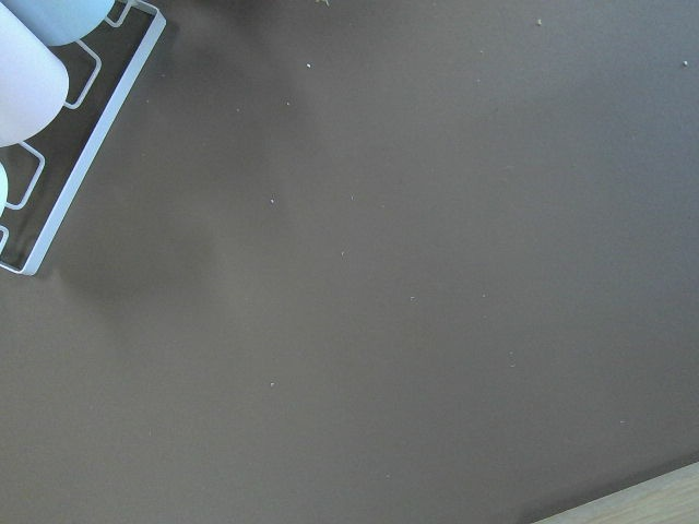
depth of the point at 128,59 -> Estimated at 40.3 cm.
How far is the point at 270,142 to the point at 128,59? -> 13.4 cm
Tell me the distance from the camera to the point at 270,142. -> About 39.2 cm.
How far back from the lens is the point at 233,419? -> It's 36.3 cm away.
